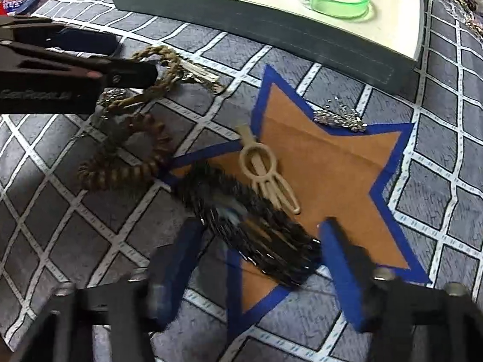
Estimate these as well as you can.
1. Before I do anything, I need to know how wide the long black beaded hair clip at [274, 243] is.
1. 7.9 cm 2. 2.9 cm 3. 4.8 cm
2
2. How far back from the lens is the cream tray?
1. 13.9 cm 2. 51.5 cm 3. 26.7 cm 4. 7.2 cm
1
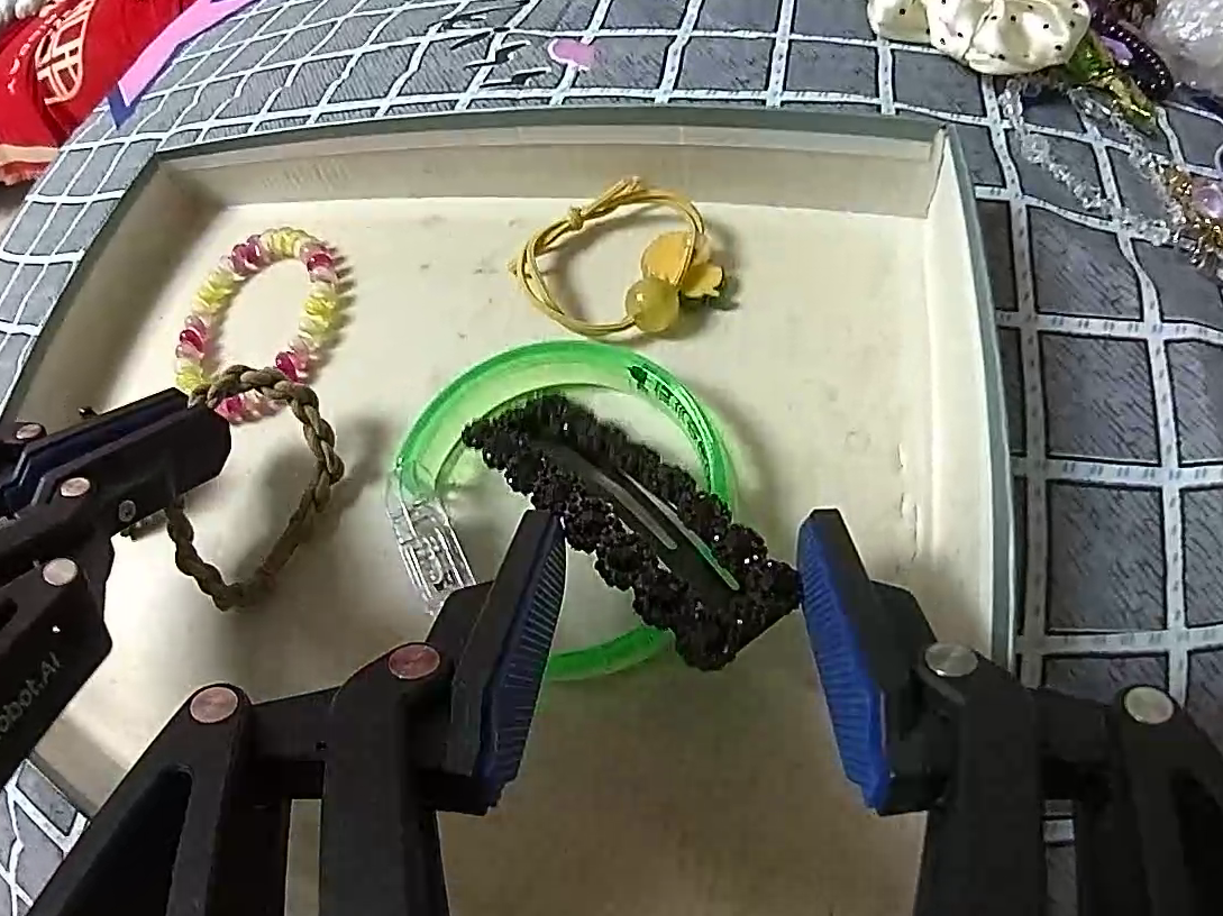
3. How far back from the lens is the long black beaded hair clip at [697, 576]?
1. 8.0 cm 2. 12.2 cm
2
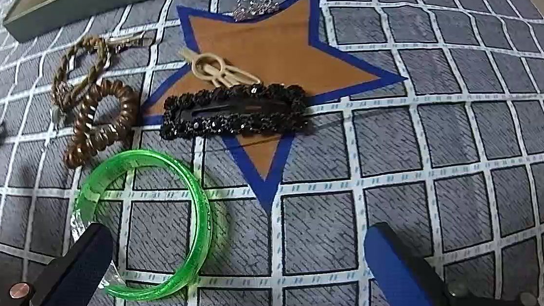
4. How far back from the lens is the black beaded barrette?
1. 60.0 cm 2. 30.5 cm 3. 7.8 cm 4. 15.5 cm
4
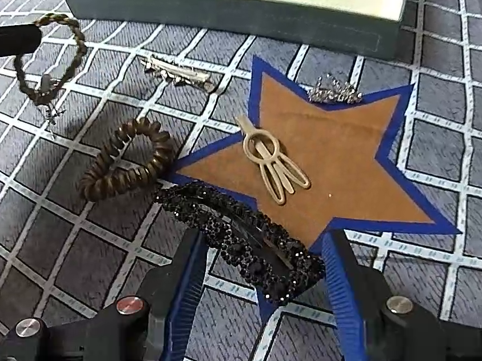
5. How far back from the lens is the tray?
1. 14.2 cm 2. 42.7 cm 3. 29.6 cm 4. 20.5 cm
4
